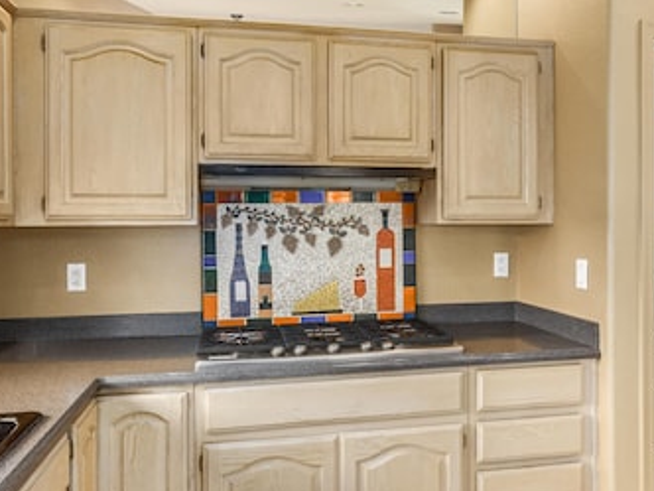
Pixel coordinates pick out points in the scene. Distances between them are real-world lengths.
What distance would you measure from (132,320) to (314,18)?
1500 mm

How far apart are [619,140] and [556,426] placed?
3.47 feet

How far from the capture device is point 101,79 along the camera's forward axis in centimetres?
234

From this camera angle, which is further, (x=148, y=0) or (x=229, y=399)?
(x=148, y=0)

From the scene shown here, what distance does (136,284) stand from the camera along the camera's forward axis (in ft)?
8.96

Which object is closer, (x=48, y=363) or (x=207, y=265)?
(x=48, y=363)

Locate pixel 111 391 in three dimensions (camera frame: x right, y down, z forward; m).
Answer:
(-0.67, 0.46, 2.09)

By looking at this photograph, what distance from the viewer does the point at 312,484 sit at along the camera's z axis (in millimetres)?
2207

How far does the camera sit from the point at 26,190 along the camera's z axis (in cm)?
232

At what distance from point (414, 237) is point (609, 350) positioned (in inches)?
38.4

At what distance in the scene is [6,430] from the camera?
1596 millimetres

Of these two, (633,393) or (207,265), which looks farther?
(207,265)

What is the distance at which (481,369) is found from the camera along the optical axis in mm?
2289

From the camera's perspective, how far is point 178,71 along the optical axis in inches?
93.0

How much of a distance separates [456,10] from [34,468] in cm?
248

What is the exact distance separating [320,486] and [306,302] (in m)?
0.84

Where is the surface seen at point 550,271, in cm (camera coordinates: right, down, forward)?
(94, 11, 266)

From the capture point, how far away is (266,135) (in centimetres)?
240

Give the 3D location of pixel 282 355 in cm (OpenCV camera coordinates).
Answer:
(-14, 37, 221)

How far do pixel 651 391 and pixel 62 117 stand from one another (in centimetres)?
230

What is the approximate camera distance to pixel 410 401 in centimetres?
226
